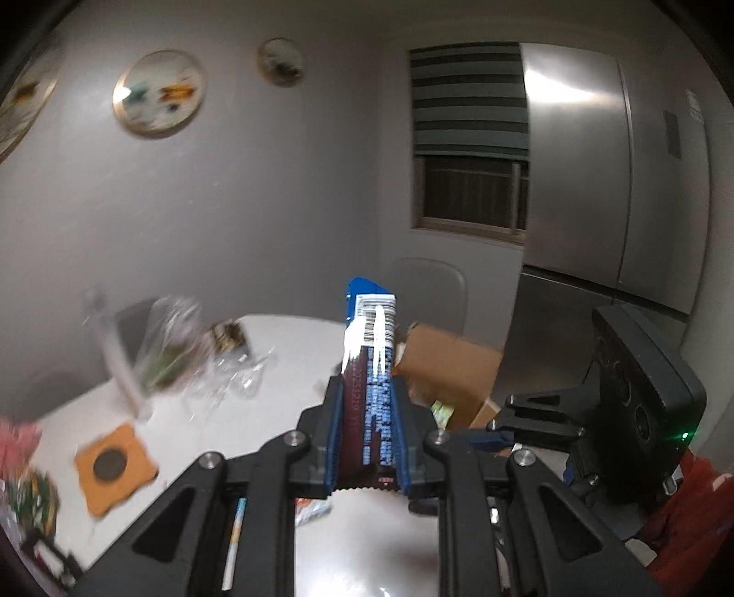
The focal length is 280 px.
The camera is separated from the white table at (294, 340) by 69.7 centimetres.
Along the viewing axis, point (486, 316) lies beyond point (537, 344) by 85.3 centimetres.
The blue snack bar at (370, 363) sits 12.5 centimetres from the camera.
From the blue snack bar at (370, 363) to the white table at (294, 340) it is 60.3 centimetres.
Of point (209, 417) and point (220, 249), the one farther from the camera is point (220, 249).
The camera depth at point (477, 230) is 175.5 centimetres.
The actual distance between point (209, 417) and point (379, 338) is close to 46.5 centimetres.
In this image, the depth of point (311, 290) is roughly 161.4 centimetres.
